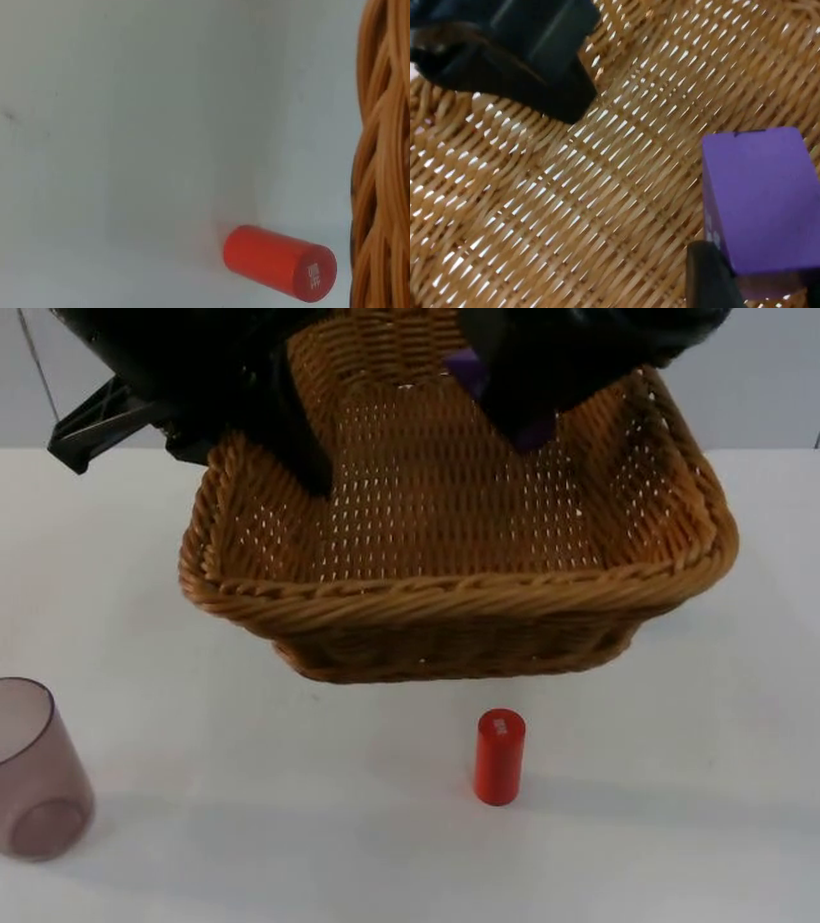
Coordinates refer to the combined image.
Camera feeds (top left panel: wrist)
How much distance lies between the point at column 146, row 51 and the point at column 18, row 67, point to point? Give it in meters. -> 0.065 m.
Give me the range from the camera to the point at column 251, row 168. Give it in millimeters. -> 353 mm.
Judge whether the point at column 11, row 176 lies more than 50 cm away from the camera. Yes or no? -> No.
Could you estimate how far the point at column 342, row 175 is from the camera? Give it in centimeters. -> 39.0 cm.
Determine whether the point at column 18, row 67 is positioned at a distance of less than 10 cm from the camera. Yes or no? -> No.
